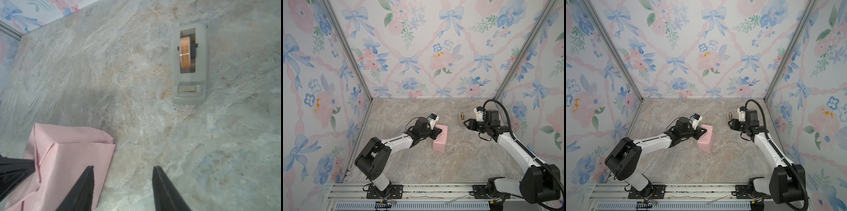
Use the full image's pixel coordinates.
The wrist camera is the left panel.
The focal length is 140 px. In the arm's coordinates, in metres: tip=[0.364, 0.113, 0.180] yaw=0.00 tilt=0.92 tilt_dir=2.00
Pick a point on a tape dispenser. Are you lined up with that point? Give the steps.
Tape dispenser: at (189, 64)
Spot straight below the gripper: (168, 157)
Gap right in the image ~ 0.056 m
Gap up in the image ~ 0.130 m
Image right, in the arm's axes = (cos(yaw), sin(yaw)) = (cos(0.00), sin(0.00)) = (1.000, 0.000)
Image up, in the arm's axes = (-sin(yaw), cos(yaw)) = (0.000, 1.000)
Move = gap right * image right + gap up * image up = 0.056 * (1.000, 0.000) + 0.130 * (0.000, 1.000) = (0.056, 0.130) m
New position = tip + move = (0.364, 0.113) + (0.056, 0.130) = (0.420, 0.243) m
Distance to move = sqrt(0.056**2 + 0.130**2) = 0.142 m
Lined up (within 0.02 m)? 0.142 >= 0.02, so no
